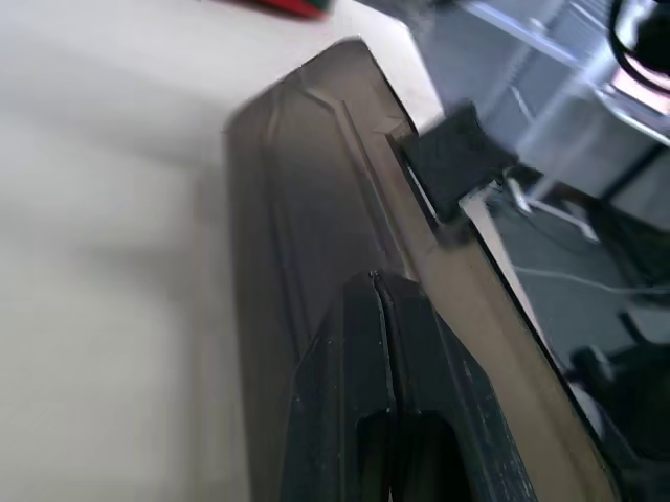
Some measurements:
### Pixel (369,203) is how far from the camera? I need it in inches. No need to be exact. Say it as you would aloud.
Five inches.

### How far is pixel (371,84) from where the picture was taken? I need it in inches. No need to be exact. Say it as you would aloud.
Seven inches.

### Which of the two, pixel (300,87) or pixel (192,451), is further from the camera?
Pixel (300,87).

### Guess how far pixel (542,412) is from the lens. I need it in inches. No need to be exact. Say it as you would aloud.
Four inches.

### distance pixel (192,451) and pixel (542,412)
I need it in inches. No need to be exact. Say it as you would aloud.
Four inches.

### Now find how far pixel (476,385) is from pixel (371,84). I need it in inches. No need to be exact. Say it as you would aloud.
Six inches.

